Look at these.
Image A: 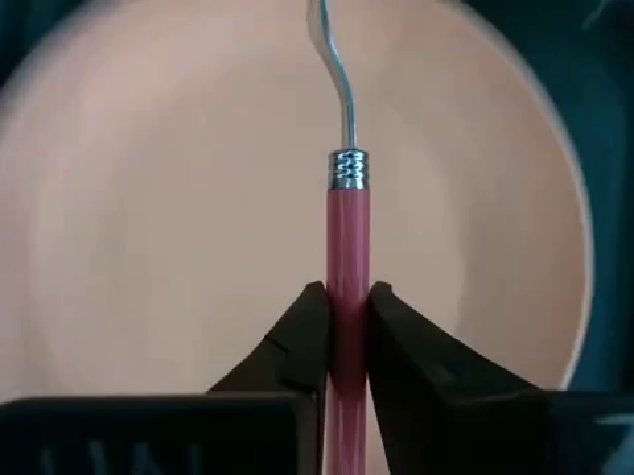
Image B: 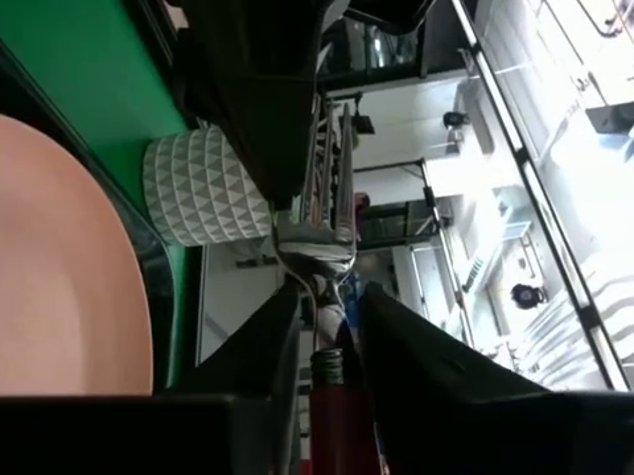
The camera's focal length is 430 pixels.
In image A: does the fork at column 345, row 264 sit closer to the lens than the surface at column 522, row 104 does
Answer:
Yes.
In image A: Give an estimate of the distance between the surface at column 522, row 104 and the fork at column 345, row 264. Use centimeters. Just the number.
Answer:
13.5
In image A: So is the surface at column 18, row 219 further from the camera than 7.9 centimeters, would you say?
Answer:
Yes.
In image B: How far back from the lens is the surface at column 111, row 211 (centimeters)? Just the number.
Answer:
30.3
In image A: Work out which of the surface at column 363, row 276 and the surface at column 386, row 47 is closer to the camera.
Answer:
surface at column 363, row 276
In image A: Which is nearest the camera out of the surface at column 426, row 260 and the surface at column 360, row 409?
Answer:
surface at column 360, row 409
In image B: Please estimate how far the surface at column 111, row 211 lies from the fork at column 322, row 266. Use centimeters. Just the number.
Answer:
24.3
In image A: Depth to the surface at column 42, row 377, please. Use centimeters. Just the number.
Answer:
17.1
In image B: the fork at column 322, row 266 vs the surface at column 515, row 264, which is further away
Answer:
surface at column 515, row 264
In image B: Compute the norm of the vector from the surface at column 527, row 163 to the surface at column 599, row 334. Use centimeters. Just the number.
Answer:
138.0
